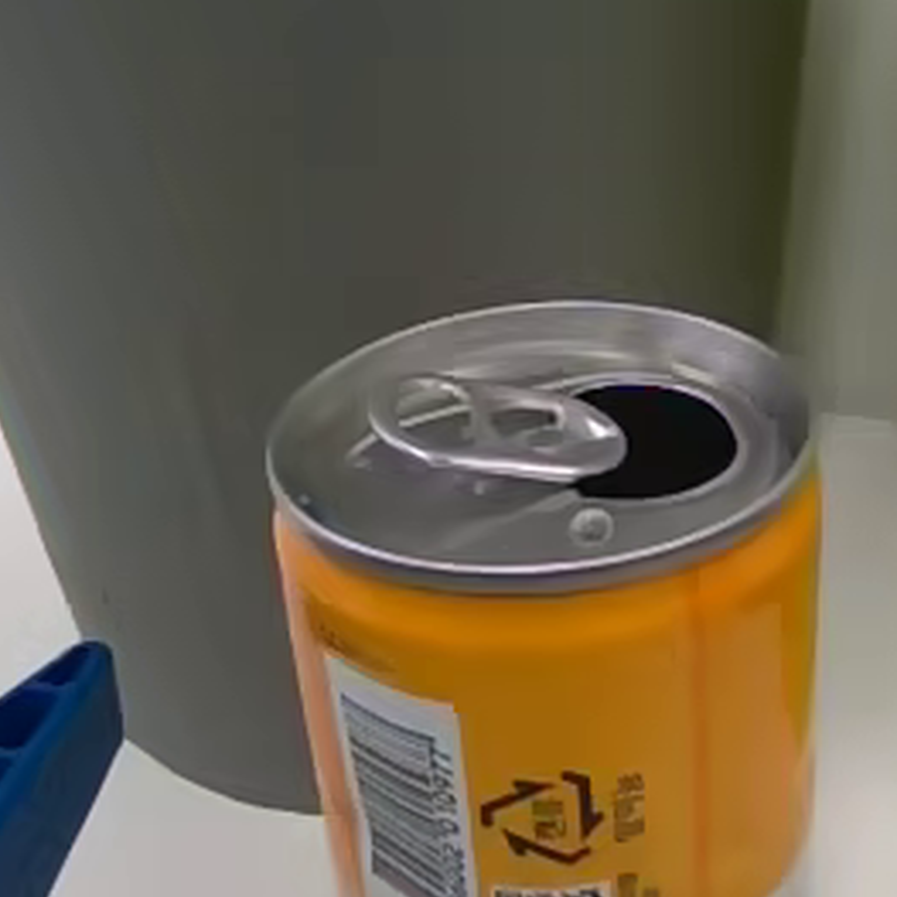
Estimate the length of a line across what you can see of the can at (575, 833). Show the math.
Actual span: about 4.7 cm
Endpoints: (332, 833), (806, 833)
Span in pixels = 806 - 332 = 474 px
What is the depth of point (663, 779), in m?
0.117
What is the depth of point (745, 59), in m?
0.231
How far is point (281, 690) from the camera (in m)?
0.253
